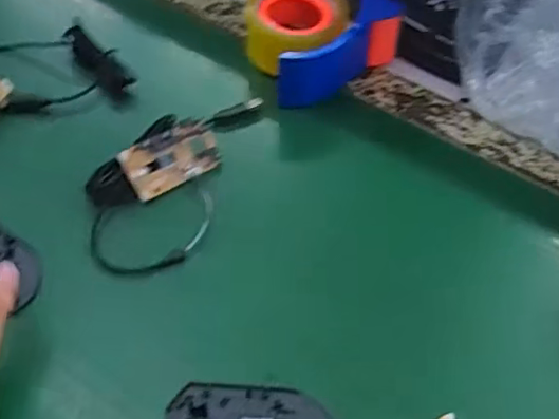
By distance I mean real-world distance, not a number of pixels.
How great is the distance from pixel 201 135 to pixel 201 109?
0.079m

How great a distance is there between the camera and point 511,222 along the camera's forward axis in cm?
51.8

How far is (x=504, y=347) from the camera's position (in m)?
0.477

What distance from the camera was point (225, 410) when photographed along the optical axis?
417mm

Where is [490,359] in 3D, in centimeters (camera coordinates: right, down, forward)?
(16.4, 11.6, 47.5)

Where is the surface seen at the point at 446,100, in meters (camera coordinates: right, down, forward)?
(0.166, -0.108, 0.609)

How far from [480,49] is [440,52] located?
63 mm

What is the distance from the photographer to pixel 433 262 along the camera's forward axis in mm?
521

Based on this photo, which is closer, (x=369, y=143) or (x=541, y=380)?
(x=541, y=380)

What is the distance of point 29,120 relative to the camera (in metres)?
0.586

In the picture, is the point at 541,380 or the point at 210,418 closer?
the point at 210,418

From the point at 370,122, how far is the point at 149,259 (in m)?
0.243

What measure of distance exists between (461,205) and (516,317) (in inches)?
4.17

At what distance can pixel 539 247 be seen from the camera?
505mm

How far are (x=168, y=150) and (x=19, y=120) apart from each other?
0.500ft

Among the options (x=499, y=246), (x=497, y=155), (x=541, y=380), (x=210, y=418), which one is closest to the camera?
(x=210, y=418)

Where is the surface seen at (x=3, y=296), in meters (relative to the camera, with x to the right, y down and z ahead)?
(-0.174, 0.055, 0.411)

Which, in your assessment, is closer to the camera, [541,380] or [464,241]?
[541,380]

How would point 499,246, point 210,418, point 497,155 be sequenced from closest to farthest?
1. point 210,418
2. point 499,246
3. point 497,155

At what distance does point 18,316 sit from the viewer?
46.2 centimetres

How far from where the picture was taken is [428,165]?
0.559 metres

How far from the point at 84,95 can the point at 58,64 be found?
42mm

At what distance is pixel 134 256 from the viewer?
0.492 meters
